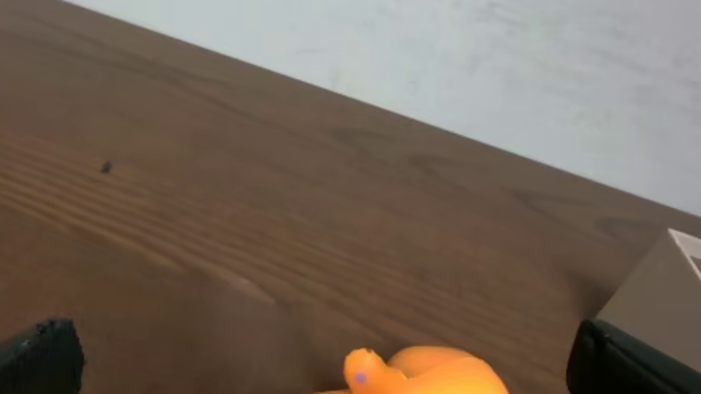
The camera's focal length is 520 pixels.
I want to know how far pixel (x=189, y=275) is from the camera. Approx. 320mm
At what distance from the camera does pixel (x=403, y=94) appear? Approx. 601mm
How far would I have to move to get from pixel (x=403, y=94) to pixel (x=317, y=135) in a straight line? Approx. 141mm
